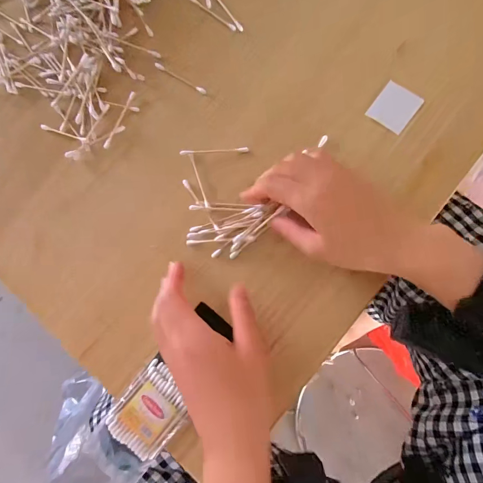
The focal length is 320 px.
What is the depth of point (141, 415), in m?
0.304
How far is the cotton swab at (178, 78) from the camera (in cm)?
35.2
